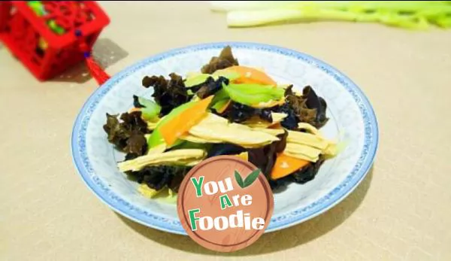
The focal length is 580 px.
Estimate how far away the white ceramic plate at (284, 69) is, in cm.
43.0
